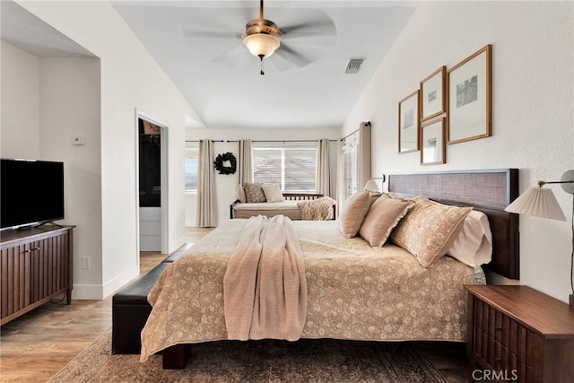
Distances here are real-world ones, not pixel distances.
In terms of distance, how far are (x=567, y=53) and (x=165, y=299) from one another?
2.43 m

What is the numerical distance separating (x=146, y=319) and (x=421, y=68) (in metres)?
3.14

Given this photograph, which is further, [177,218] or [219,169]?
[219,169]

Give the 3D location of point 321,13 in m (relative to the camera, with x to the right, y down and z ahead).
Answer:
(0.29, -1.50, 2.56)

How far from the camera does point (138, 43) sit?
3.67 m

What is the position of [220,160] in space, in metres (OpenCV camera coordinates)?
(-1.58, -0.74, 7.17)

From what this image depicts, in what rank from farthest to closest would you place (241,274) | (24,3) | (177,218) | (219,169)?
(219,169)
(177,218)
(24,3)
(241,274)

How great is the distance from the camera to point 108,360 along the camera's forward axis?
196cm

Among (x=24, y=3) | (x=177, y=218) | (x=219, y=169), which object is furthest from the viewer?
(x=219, y=169)

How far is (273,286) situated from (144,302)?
902 mm

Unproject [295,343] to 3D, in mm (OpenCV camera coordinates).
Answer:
(60, 1076, 2141)

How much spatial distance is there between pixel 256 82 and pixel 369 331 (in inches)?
158

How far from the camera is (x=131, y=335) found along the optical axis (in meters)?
2.03

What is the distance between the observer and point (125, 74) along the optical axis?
3.39 meters

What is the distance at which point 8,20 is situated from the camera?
89.4 inches

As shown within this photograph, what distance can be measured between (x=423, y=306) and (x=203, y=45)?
356 centimetres

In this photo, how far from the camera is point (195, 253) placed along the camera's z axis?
1.95 metres

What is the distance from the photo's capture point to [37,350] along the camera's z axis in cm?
209

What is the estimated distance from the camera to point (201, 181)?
23.4 feet

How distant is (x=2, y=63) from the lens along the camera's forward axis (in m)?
2.60

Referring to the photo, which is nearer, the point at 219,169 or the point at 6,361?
the point at 6,361

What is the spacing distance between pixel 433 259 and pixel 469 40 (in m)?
1.59

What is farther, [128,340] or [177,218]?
[177,218]
